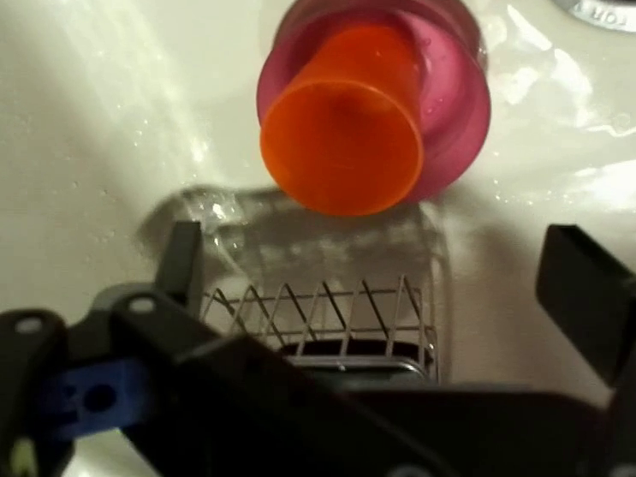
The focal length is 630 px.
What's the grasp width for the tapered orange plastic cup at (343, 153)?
Approximately 71 millimetres
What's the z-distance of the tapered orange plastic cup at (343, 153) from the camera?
Approximately 300 millimetres
